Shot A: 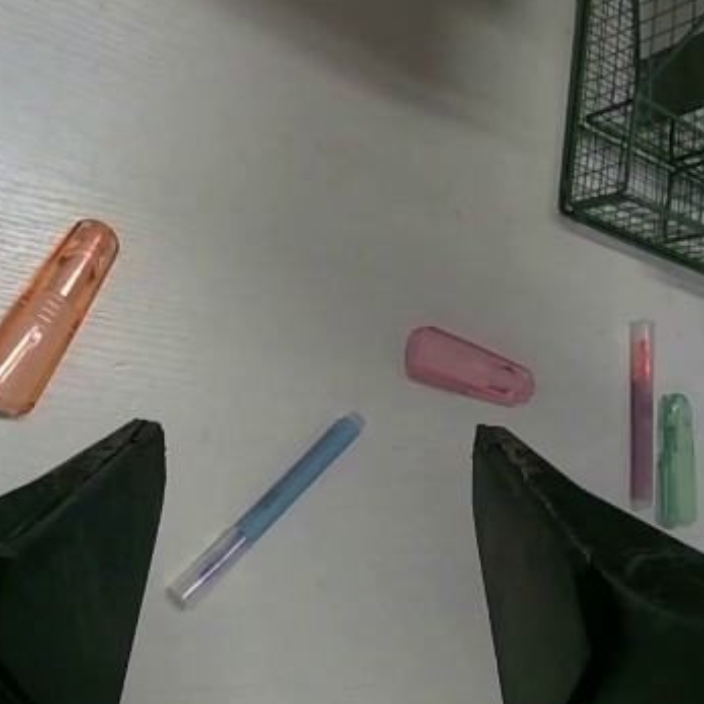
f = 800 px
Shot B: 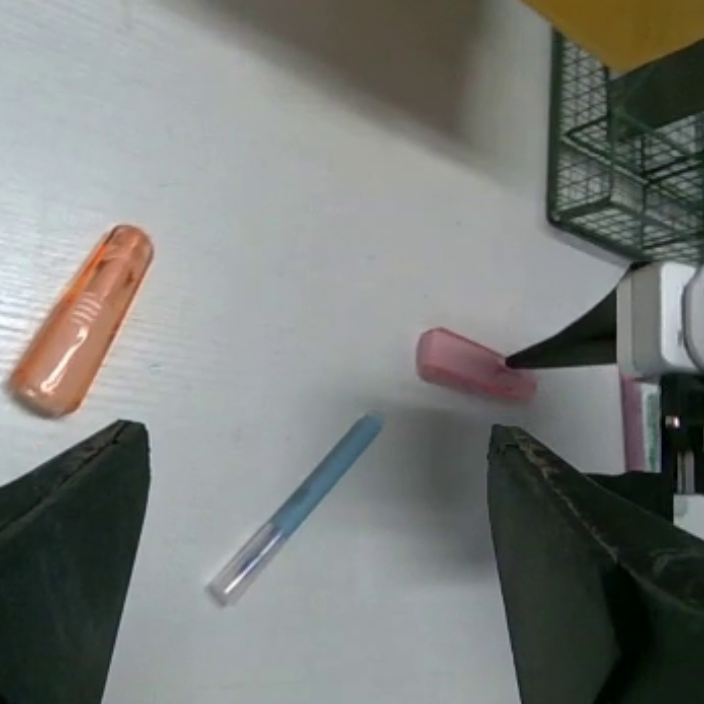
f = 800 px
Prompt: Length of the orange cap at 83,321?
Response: Around 8.7 centimetres

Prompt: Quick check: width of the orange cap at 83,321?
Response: Around 2.7 centimetres

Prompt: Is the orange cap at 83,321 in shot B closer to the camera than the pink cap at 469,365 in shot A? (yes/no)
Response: Yes

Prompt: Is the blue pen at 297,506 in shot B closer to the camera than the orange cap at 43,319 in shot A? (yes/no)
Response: No

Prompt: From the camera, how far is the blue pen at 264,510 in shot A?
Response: Around 36.1 centimetres

